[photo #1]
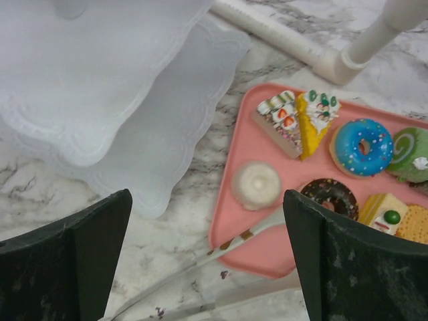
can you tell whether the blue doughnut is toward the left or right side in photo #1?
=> right
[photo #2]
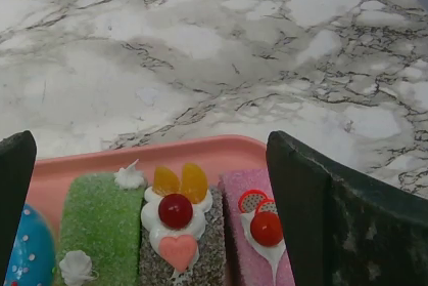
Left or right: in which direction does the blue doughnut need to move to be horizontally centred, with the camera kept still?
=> right
